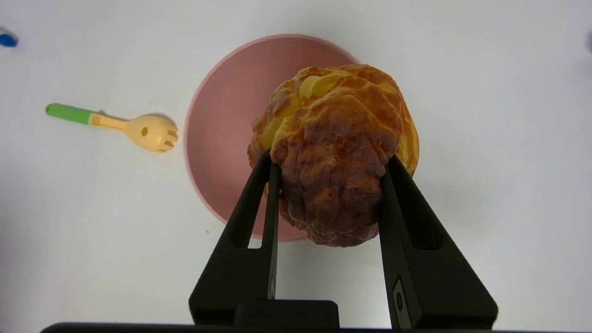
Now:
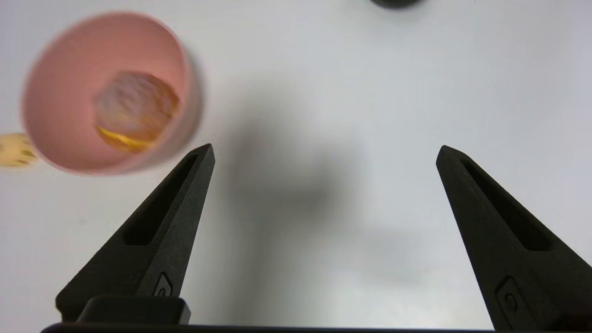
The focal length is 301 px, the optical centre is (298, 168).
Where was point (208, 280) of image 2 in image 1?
out of view
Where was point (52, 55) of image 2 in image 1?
[224, 65]
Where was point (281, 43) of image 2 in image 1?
[478, 95]
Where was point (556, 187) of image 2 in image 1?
out of view
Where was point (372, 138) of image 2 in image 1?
[561, 260]
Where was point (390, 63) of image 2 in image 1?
out of view
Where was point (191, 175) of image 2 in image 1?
on the gripper
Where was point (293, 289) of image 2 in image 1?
out of view
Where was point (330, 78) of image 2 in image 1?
[530, 162]
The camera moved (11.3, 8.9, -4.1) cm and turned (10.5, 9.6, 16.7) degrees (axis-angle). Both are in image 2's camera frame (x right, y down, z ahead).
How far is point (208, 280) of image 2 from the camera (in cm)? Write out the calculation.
In image 1: out of view, so can't triangulate
Depth by eye ≈ 27.7 cm
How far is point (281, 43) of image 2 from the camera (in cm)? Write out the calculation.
In image 1: (478, 95)
Lens distortion: small
Corrected for the turn = (478, 95) rotated by (-10.5, -9.6, -16.7) degrees = (393, 118)
Disparity in x = 393 - 281 = 112 px
Pixels from centre = 393 - 298 = 95 px
Depth = (focal length * move right - pixels from centre * move ahead) / disparity = (301 * 11.3 - 95 * (-4.1)) / 112 = (3401.3 - (-389.5)) / 112 = 3790.8 / 112 = 33.8 cm
